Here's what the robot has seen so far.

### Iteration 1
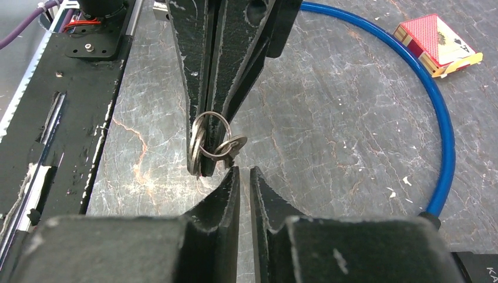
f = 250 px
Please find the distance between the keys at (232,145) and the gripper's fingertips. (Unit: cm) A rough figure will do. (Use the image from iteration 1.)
4

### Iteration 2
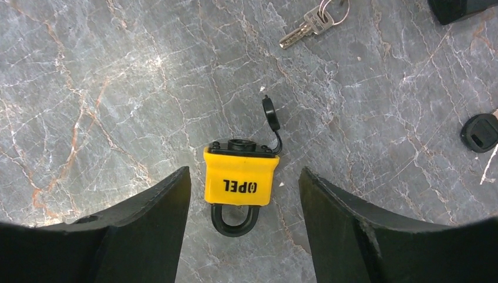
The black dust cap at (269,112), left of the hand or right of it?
right

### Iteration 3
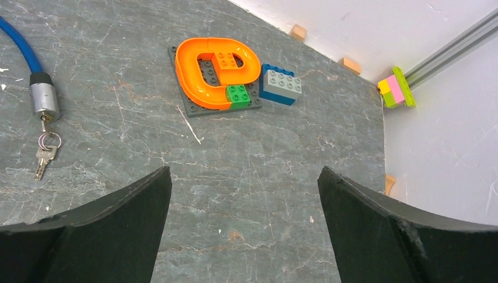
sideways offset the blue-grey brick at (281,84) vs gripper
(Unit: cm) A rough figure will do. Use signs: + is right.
+6
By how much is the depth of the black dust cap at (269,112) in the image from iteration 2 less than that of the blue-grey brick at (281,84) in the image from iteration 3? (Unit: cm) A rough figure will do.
25
